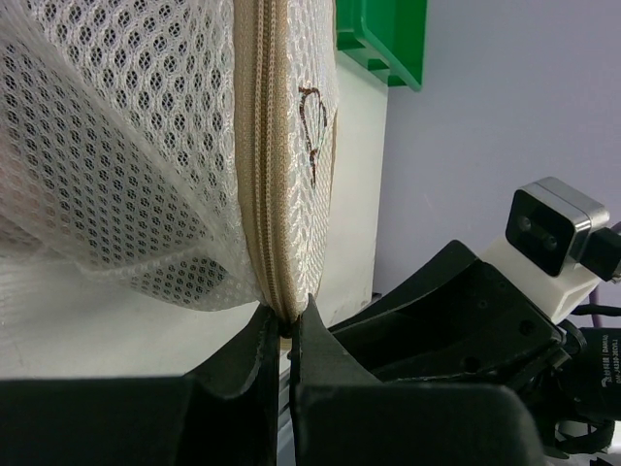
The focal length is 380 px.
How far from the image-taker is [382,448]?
0.099ft

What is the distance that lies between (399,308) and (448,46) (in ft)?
2.257

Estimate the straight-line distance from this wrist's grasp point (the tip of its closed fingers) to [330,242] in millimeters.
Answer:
392

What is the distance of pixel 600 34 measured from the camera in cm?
63.8

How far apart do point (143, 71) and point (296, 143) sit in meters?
0.047

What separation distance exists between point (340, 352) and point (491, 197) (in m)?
0.714

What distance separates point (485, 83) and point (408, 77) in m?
0.210

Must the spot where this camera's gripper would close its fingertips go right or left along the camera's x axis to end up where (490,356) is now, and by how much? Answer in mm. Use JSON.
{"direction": "right", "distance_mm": 93}

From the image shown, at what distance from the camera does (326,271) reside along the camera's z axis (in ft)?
1.769

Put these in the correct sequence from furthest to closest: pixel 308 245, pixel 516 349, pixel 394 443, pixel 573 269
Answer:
1. pixel 573 269
2. pixel 516 349
3. pixel 308 245
4. pixel 394 443

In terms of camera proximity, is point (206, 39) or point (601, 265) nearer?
point (206, 39)

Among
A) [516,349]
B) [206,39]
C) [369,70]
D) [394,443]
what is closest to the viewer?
[394,443]

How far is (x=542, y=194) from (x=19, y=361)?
27.8 cm

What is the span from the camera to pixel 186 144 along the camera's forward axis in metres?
0.108

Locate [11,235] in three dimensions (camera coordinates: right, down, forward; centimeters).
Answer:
(-13.7, 0.0, 16.7)

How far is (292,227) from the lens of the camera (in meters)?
0.105

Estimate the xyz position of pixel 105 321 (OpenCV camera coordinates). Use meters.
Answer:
(-0.123, 0.050, 0.218)

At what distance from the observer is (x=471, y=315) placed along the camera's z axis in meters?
0.219

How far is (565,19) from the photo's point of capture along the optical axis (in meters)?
0.656

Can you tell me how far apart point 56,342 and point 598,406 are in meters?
0.313

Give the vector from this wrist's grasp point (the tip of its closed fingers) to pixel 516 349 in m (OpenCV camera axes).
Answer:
(0.106, 0.031, 0.035)

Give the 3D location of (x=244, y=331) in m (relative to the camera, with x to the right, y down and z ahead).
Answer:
(-0.020, 0.026, 0.103)

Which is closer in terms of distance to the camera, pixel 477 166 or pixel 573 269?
pixel 573 269

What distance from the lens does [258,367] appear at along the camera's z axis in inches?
3.09

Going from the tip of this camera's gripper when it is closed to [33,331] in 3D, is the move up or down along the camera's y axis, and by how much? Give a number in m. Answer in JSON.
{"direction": "down", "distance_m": 0.022}

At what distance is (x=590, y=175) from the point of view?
0.655m
